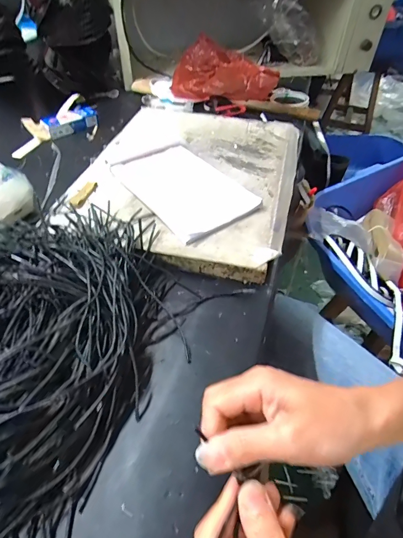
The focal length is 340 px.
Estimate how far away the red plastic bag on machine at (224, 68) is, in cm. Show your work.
Edges: (173, 73), (279, 73)
Real size ≈ 25.1 cm
Size in pixels = 279 - 173 = 106 px
Distance = focal length × real size / size in pixels = 340 × 25.1 / 106 = 80.5 cm
